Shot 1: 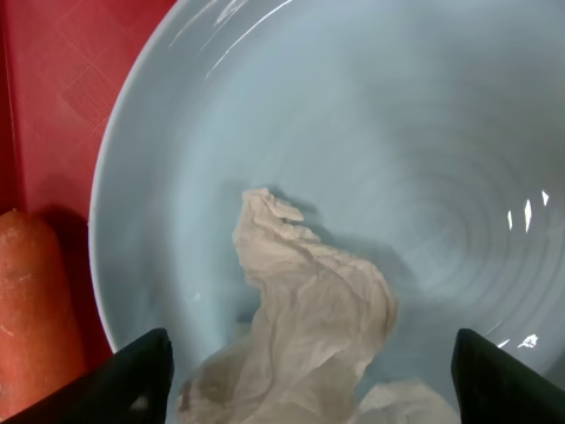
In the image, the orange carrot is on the left.
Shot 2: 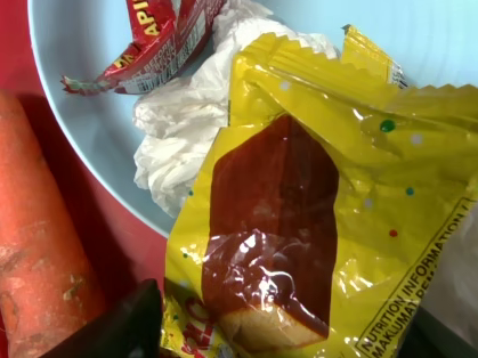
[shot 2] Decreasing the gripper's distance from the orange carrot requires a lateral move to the left.
